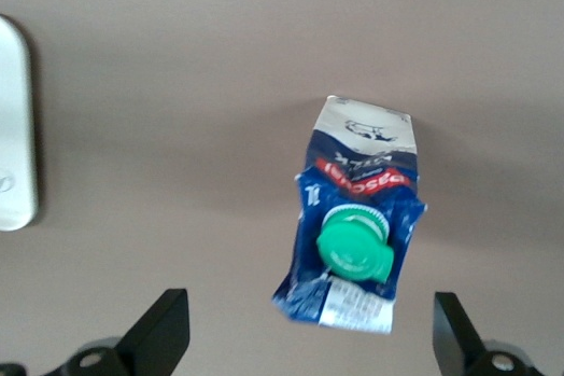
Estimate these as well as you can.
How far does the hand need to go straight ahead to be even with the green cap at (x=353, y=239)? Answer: roughly 2.6 centimetres
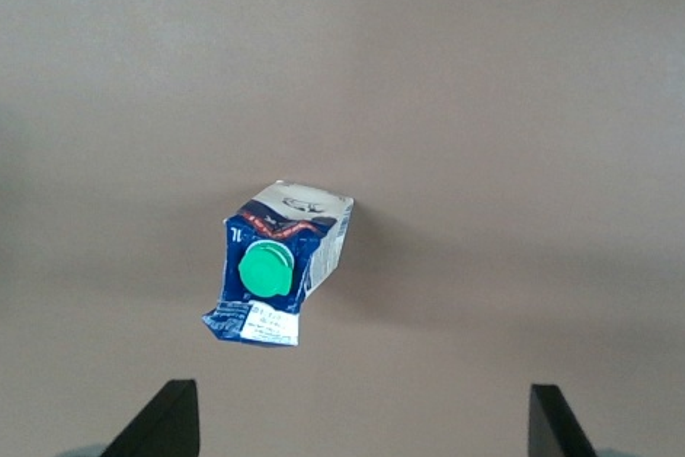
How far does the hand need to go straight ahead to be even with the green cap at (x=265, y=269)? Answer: roughly 18.1 centimetres
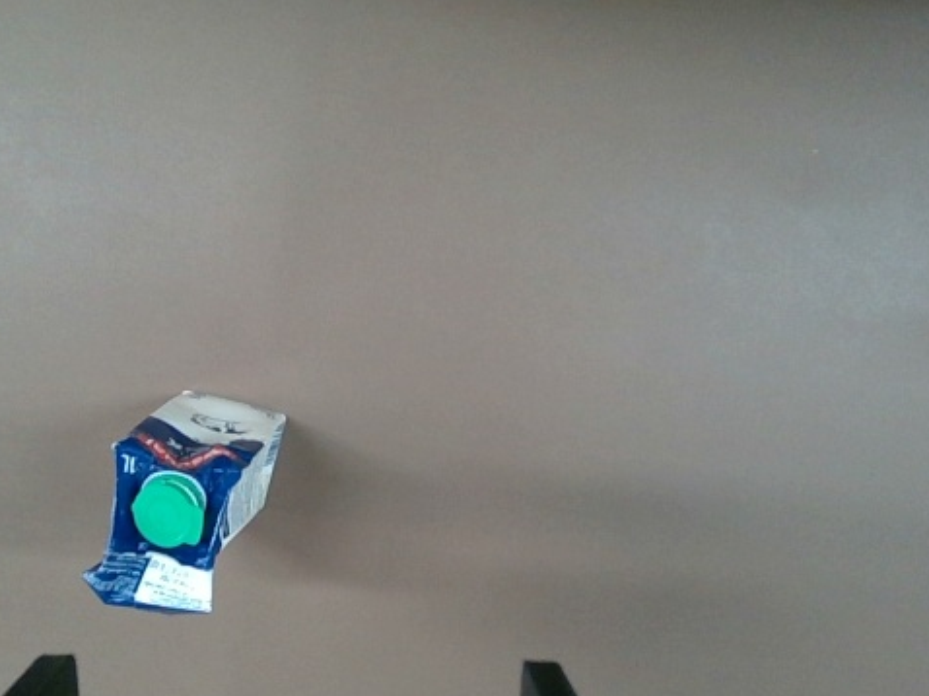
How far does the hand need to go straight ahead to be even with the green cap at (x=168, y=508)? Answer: roughly 18.1 centimetres
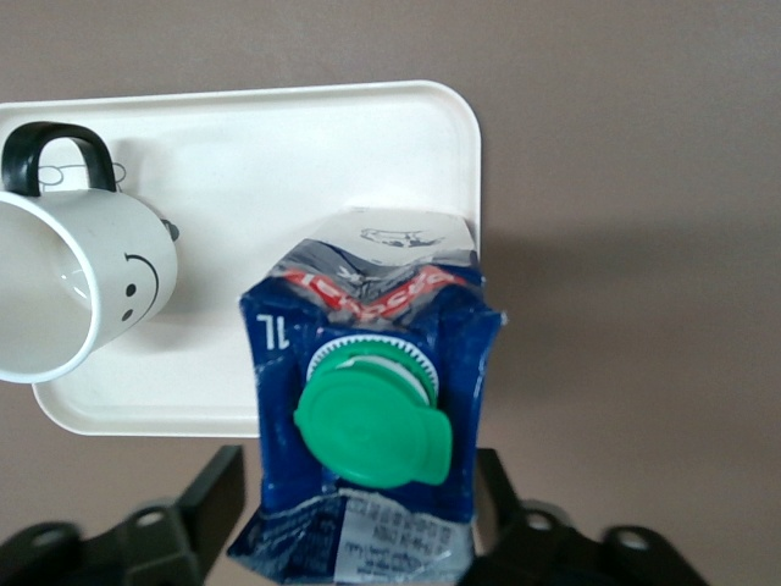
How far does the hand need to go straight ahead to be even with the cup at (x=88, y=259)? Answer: roughly 7.2 centimetres
